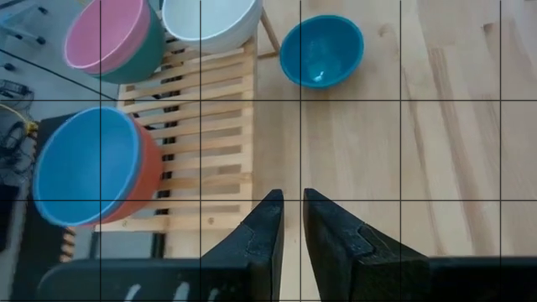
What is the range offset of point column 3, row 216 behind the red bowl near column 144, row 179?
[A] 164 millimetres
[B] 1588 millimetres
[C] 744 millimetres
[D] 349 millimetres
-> [B] 1588 millimetres
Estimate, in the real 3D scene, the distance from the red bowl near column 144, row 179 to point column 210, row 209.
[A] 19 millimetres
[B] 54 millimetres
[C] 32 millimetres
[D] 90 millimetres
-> [D] 90 millimetres
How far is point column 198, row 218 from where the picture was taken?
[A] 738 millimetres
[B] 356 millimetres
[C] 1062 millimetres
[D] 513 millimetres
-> [B] 356 millimetres
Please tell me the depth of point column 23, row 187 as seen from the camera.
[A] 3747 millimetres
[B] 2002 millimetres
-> [B] 2002 millimetres
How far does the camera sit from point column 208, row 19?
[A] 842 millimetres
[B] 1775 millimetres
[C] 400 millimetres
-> [C] 400 millimetres
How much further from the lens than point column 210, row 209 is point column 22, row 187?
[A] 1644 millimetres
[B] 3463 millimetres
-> [A] 1644 millimetres
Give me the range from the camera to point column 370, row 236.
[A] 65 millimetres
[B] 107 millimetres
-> [A] 65 millimetres
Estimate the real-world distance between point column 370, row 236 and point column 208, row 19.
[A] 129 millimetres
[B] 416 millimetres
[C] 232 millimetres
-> [B] 416 millimetres
